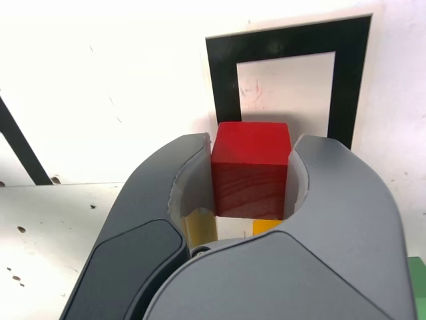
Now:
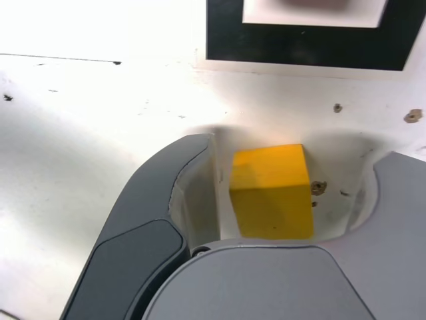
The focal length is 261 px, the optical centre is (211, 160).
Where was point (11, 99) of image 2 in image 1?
[95, 207]
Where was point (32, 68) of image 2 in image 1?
[110, 189]
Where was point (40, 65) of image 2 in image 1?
[115, 187]
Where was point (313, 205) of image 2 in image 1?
hidden
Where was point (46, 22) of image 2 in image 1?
[119, 165]
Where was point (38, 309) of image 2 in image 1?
out of view
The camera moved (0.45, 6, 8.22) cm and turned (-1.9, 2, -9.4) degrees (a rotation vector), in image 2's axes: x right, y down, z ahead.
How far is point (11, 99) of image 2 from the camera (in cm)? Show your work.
In image 1: (95, 207)
Lens distortion: small
Without the rotation = (95, 207) rotated by (1.9, -2, 9.4) degrees = (79, 178)
Parallax in y = 178 - 99 = 79 px
Pixels from centre = 178 - 160 = 18 px
Depth = (focal length · move down - pixels from centre · move ahead) / parallax = (261 · 6 - 18 · 8.22) / 79 = (1566 - 147.96) / 79 = 1418.04 / 79 = 17.9 cm
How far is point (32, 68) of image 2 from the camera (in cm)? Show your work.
In image 1: (110, 189)
Lens distortion: small
Without the rotation = (110, 189) rotated by (1.9, -2, 9.4) degrees = (97, 163)
Parallax in y = 163 - 68 = 95 px
Pixels from centre = 163 - 160 = 3 px
Depth = (focal length · move down - pixels from centre · move ahead) / parallax = (261 · 6 - 3 · 8.22) / 95 = (1566 - 24.66) / 95 = 1541.34 / 95 = 16.2 cm
